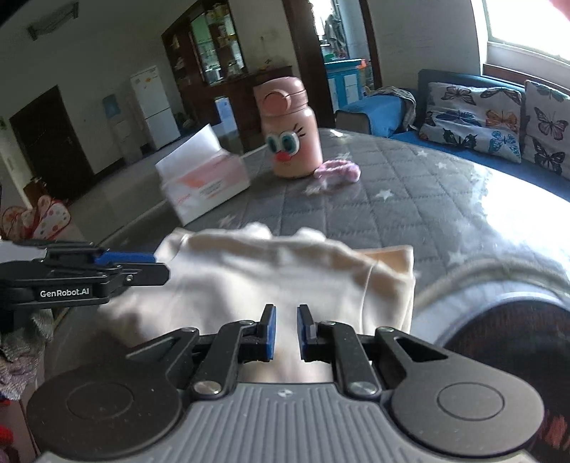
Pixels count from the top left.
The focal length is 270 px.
The surface at (362, 309) and the surface at (291, 44) differ in depth, and the closer of them is the surface at (362, 309).
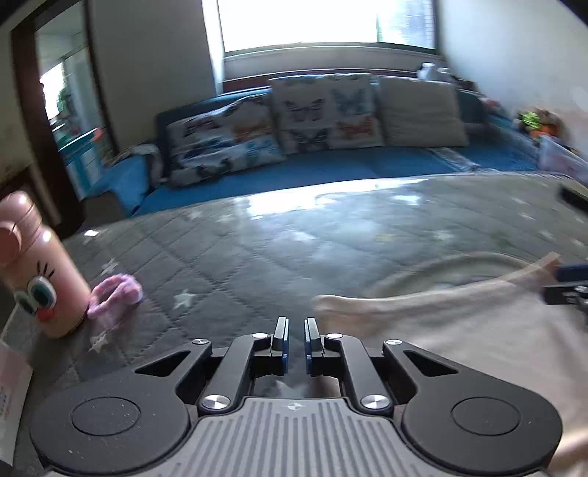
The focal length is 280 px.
The surface at (182, 111) and the surface at (155, 240) differ in depth, and the closer of them is the surface at (155, 240).
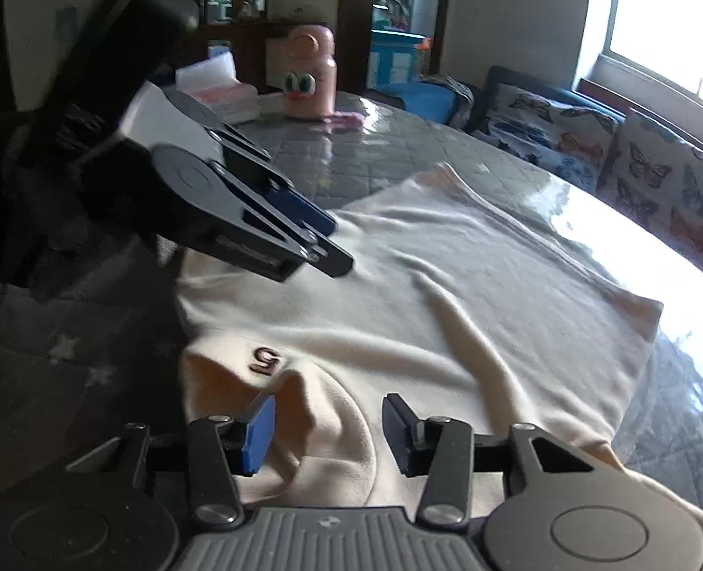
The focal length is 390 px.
The surface at (193, 444) and the surface at (461, 222) differ in depth, and the closer of them is the surface at (193, 444).
